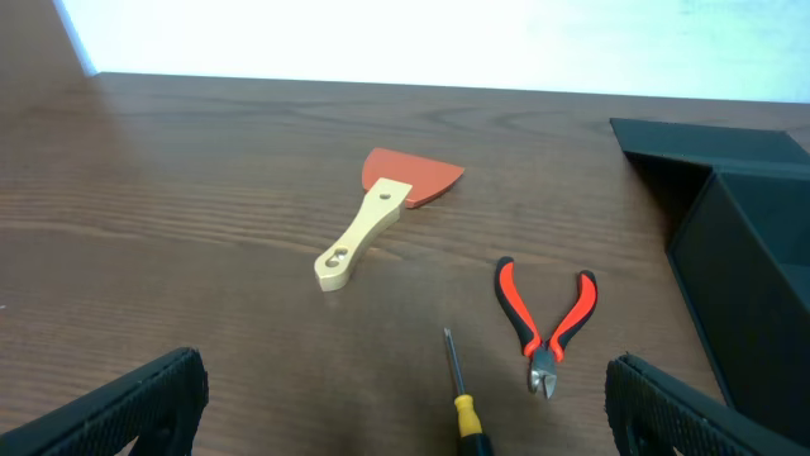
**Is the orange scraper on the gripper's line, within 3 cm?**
no

